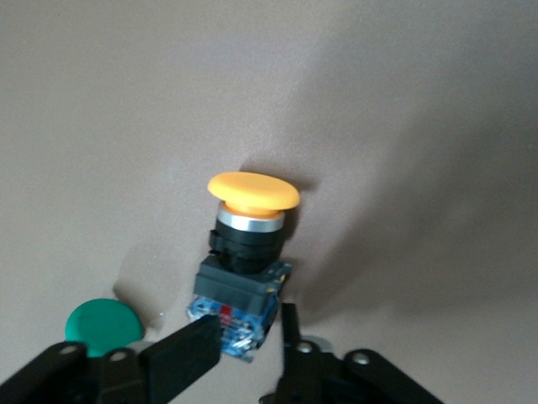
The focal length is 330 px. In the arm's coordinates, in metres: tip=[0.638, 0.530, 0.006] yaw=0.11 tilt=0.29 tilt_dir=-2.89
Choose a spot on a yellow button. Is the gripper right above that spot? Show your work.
Yellow button: at (249, 194)
Where the gripper would land: (249, 321)
Offset right in the picture ≈ 0.014 m
Offset up in the picture ≈ 0.070 m
Picture right, in the arm's axes = (cos(yaw), sin(yaw)) = (cos(0.11), sin(0.11)) = (0.994, 0.110)
Picture up, in the arm's axes = (-sin(yaw), cos(yaw)) = (-0.110, 0.994)
Move = offset right · picture right + offset up · picture up = 0.014 · (0.994, 0.110) + 0.070 · (-0.110, 0.994) = (0.006, 0.071) m
New position = tip + move = (0.638, 0.530) + (0.006, 0.071) = (0.644, 0.601) m
Distance to move = √(0.006² + 0.071²) = 0.071 m
Lined up (within 0.02 m)? 0.071 ≥ 0.02, so no
